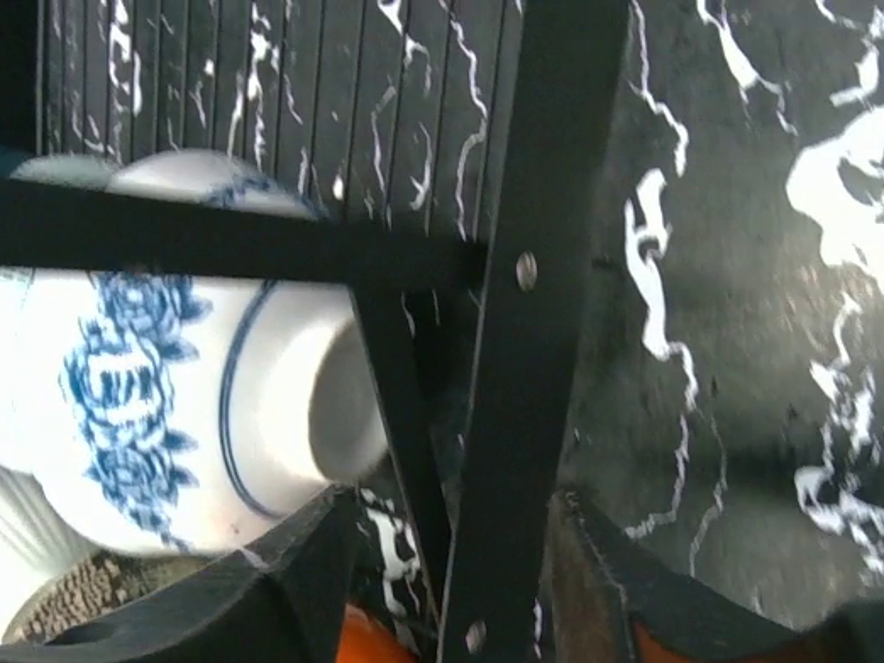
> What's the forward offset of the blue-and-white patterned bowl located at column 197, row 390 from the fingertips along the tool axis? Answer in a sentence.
The along-axis distance from the fingertips to the blue-and-white patterned bowl located at column 197, row 390 works out to 1.2 inches.
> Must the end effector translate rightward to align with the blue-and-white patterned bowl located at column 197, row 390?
Nope.
